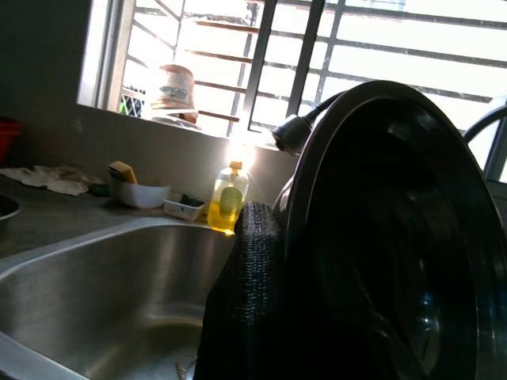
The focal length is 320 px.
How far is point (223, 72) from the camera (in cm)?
91.4
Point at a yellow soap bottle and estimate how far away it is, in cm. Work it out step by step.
Location: (231, 184)
Endpoints: (219, 230), (237, 161)
Span in pixels = √((237 − 219)² + (230 − 161)²) = 71 px
True span ≈ 14.8 cm
Distance from the camera = focal length × true span ÷ span in pixels = 320 × 14.8 ÷ 71 = 66.7 cm
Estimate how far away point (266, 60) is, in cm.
82.8
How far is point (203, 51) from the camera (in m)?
0.926
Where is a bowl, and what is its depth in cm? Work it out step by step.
Location: (135, 195)
Endpoints: (111, 191), (164, 198)
Span in pixels = √((164 − 111)² + (198 − 191)²) = 53 px
True span ≈ 11.0 cm
Distance from the camera = focal length × true span ÷ span in pixels = 320 × 11.0 ÷ 53 = 66.4 cm
